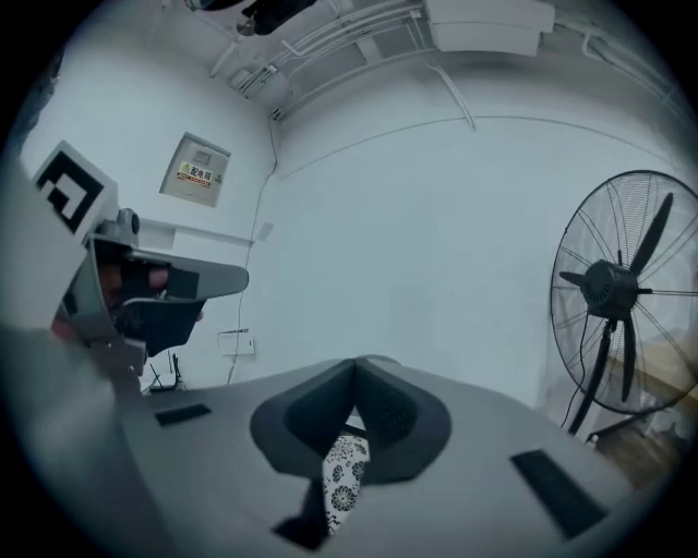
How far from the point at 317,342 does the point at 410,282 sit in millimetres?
792

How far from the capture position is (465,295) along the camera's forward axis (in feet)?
2.508

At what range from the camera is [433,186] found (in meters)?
0.859

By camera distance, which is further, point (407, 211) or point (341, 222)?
point (341, 222)

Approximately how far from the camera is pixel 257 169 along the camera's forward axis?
4.578 ft

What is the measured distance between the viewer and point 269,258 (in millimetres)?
1485

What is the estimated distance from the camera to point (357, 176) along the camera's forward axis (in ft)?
3.613

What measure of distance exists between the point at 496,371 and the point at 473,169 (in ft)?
3.759

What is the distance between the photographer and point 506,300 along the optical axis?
661mm

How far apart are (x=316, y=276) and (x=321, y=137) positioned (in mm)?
1348

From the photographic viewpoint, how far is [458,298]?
2.559 ft

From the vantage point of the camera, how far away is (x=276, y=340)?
54.50 inches

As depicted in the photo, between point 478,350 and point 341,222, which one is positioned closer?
point 478,350

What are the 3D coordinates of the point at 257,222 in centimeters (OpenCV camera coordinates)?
(-92.6, -52.2, 141.5)

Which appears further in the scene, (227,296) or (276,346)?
(276,346)

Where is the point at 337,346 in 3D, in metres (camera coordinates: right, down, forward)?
(-0.116, 0.479, 1.089)

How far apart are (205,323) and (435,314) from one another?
1672 millimetres

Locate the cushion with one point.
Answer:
[346,468]
